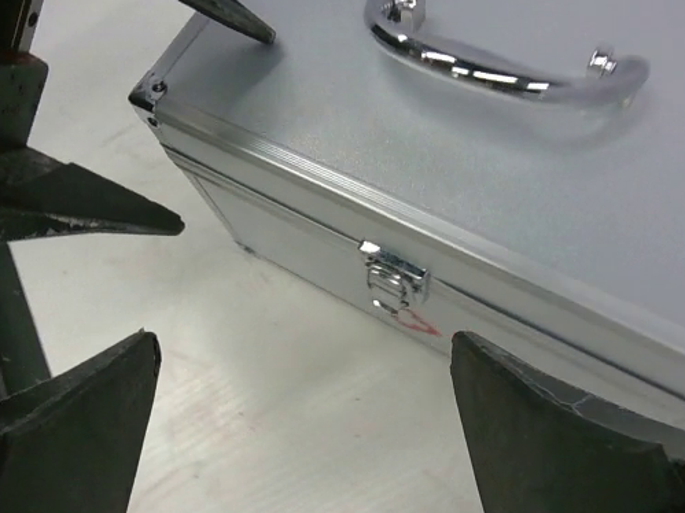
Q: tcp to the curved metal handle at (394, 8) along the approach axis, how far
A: Roughly 5 in ahead of the tips.
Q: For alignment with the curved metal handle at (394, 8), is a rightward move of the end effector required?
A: Yep
